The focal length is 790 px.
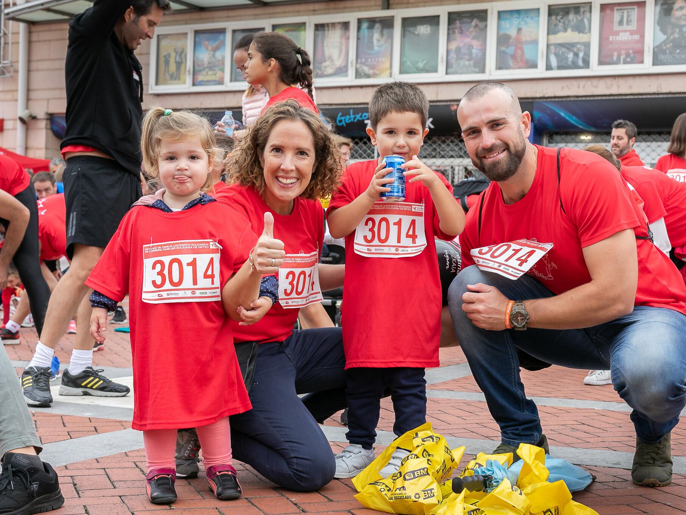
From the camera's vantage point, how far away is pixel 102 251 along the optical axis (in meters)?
4.62

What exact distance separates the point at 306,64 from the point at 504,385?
226 centimetres

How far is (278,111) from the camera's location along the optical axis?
314 centimetres

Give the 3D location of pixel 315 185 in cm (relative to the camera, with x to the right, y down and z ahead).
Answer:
(-11, -29, 320)

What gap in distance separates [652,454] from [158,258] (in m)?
2.02

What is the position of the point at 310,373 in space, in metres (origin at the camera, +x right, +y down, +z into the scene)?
(-0.14, 0.48, 3.30)

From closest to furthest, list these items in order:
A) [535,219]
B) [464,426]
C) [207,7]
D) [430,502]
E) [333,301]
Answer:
[430,502] → [535,219] → [464,426] → [333,301] → [207,7]

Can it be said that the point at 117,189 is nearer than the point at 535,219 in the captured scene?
No

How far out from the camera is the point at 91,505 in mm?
2623

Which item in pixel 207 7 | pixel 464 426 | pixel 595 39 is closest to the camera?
pixel 464 426

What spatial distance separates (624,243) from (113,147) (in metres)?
2.96

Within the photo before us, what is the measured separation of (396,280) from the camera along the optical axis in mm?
3134

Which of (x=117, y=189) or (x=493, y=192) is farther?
(x=117, y=189)

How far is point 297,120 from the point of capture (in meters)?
3.12

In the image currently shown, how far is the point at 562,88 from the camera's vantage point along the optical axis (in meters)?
13.4

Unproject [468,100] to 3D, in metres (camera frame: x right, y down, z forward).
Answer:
(0.49, -0.61, 3.07)

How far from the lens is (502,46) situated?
13.8 metres

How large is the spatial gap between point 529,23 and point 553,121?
1.87 meters

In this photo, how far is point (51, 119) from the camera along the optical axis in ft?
56.4

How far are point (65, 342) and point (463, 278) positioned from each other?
521cm

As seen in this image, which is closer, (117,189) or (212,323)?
(212,323)

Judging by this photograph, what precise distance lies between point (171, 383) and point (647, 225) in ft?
6.75

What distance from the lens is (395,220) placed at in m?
3.16
